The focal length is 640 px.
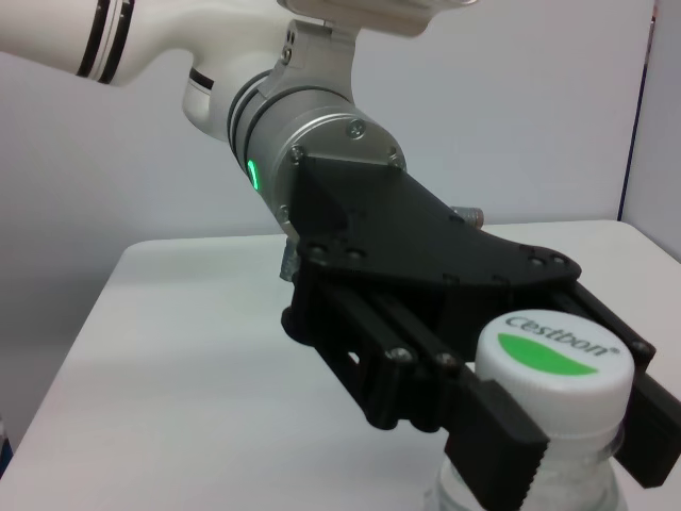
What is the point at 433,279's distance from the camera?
0.173 m

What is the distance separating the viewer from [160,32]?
37.3cm

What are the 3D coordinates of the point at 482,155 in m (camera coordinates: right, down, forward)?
(0.155, -0.116, 0.741)

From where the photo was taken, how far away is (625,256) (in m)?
0.700

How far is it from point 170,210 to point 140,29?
1.272 ft

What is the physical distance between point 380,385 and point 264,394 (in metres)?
0.358

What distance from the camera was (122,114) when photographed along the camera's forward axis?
0.684 meters

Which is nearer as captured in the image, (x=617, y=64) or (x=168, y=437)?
(x=168, y=437)

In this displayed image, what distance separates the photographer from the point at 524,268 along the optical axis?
0.626 feet

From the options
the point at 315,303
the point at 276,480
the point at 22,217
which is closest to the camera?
the point at 315,303

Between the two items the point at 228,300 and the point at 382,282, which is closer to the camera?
the point at 382,282

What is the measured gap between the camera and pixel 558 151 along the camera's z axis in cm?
74.6

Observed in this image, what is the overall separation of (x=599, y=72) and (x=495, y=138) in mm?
128

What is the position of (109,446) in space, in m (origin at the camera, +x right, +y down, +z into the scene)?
(-0.161, 0.128, 0.441)

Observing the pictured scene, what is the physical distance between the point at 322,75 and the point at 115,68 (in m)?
0.147

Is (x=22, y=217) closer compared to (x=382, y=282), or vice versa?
(x=382, y=282)

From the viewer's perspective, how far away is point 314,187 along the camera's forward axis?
23.1cm

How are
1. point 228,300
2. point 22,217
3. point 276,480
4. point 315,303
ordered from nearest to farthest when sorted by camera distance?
1. point 315,303
2. point 276,480
3. point 228,300
4. point 22,217

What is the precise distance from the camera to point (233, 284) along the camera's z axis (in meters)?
0.649

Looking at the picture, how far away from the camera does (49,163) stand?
70.1cm

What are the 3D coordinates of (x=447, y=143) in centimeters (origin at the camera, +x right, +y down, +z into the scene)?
(11.3, -12.9, 73.1)

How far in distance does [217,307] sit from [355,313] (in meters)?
0.470

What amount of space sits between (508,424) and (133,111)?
640 millimetres
